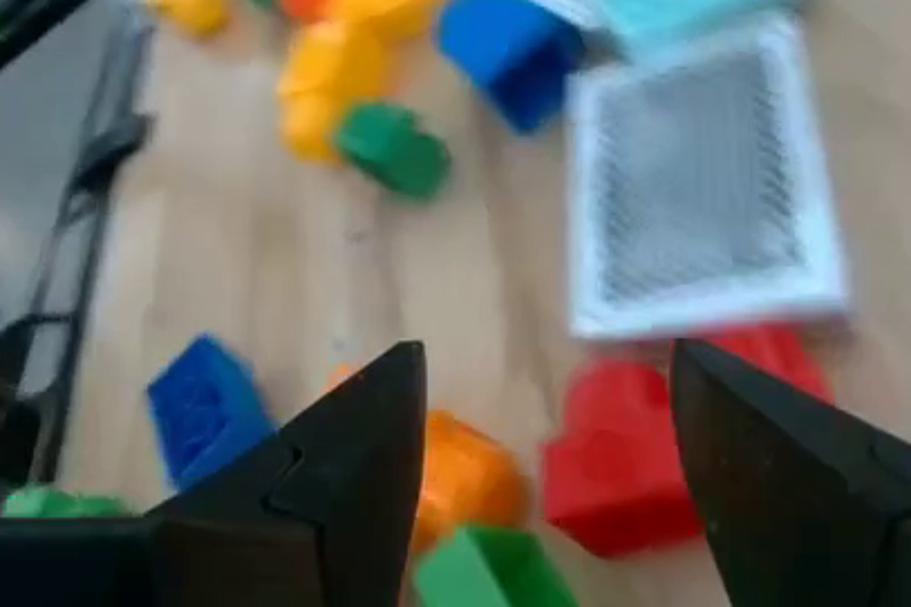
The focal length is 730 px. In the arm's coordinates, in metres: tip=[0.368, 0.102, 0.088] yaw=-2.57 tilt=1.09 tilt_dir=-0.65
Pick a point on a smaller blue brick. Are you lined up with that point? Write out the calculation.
Smaller blue brick: at (207, 406)
Spot straight below the gripper: (727, 504)
Gap right in the image ~ -0.159 m
Gap up in the image ~ 0.050 m
Image right, in the arm's axes = (cos(yaw), sin(yaw)) = (cos(-2.57), sin(-2.57)) = (-0.841, -0.541)
Image up, in the arm's axes = (-sin(yaw), cos(yaw)) = (0.541, -0.841)
Move = gap right * image right + gap up * image up = -0.159 * (-0.841, -0.541) + 0.050 * (0.541, -0.841) = (0.161, 0.044) m
Target = tip + move = (0.368, 0.102) + (0.161, 0.044) = (0.529, 0.146) m
Length of the move = sqrt(0.161**2 + 0.044**2) = 0.167 m
Lined up (within 0.02 m)? 0.167 >= 0.02, so no
